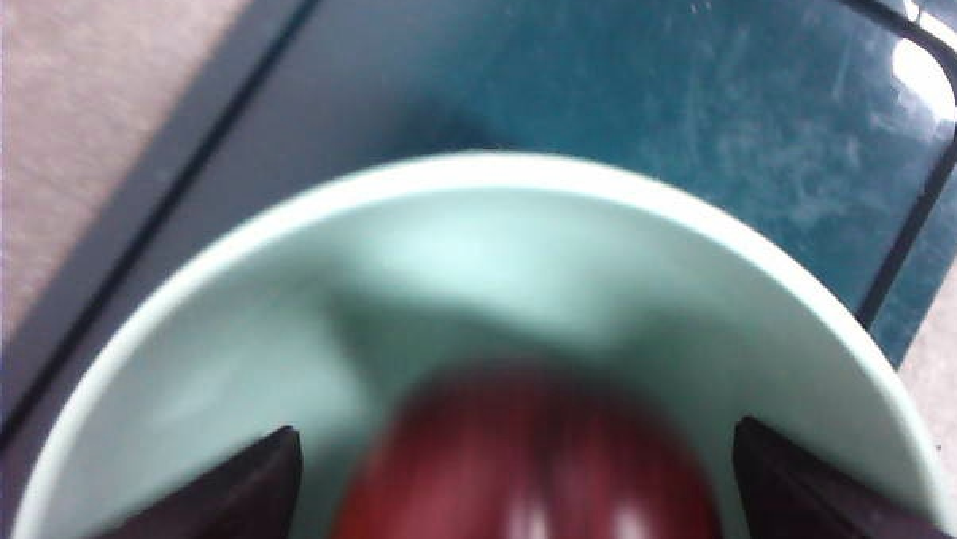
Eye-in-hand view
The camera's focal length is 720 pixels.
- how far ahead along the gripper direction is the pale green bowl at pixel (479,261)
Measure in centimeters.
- 2.2cm.
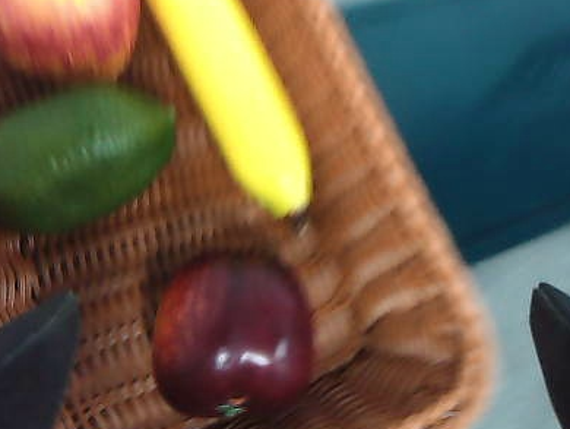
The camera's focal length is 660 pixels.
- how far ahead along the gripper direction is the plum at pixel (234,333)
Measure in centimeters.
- 9.9cm.
